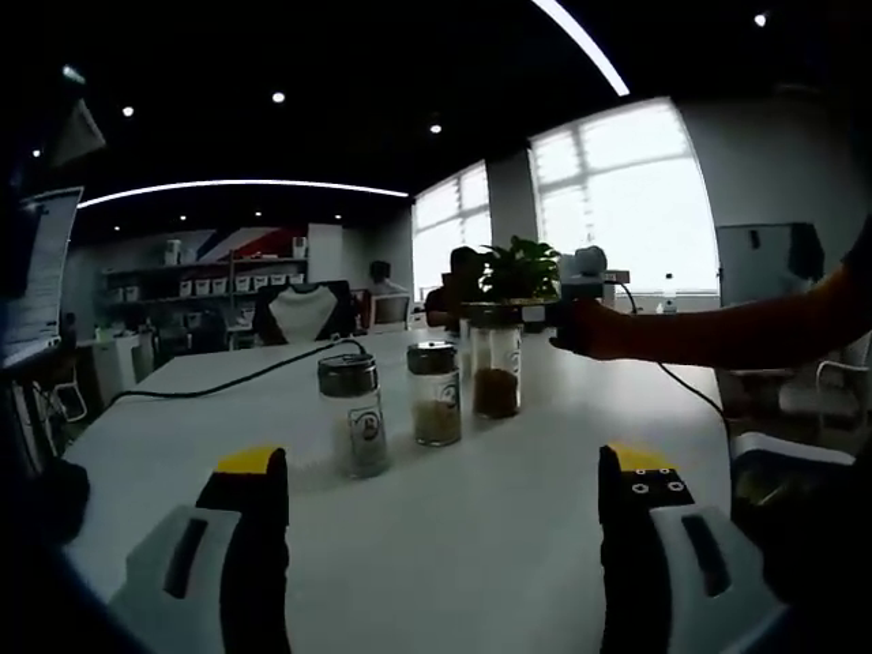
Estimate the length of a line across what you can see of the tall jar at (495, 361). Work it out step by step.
Physical size ≈ 5.0 cm
Edges: (472, 361), (519, 361)
Size in pixels = 519 - 472 = 47 px
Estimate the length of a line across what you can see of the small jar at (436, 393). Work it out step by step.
Physical size ≈ 3.9 cm
Edges: (411, 396), (457, 392)
Size in pixels = √((457 - 411)² + (396 - 392)²) = 46 px
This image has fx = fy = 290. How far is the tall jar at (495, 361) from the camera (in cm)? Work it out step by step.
Depth = focal length · physical size / size in pixels = 290 · 5.0 / 47 = 30.9 cm
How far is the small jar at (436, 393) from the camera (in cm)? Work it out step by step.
Depth = focal length · physical size / size in pixels = 290 · 3.9 / 46 = 24.6 cm
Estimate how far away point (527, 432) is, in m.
0.253
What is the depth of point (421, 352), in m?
0.235
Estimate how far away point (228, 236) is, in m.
3.824
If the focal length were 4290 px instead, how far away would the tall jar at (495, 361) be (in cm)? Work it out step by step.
Depth = focal length · physical size / size in pixels = 4290 · 5.0 / 47 = 456.4 cm
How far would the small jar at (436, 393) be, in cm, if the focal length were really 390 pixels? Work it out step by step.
Depth = focal length · physical size / size in pixels = 390 · 3.9 / 46 = 33.1 cm
